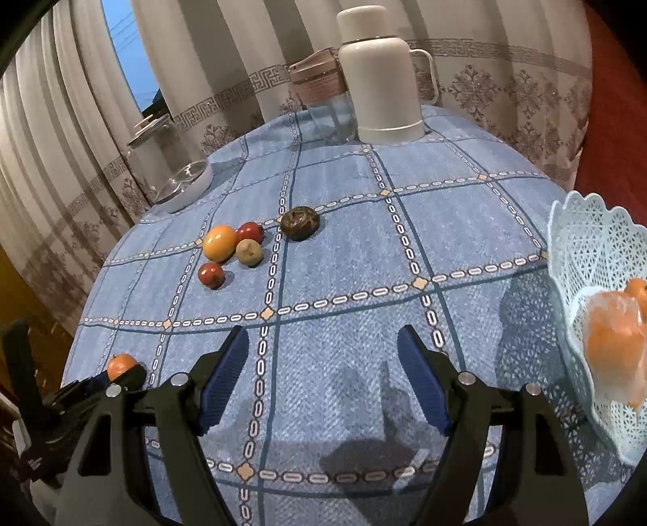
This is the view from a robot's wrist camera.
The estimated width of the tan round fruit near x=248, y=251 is 1.1 inches.
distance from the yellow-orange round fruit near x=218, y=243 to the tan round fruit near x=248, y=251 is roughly 1.7 inches
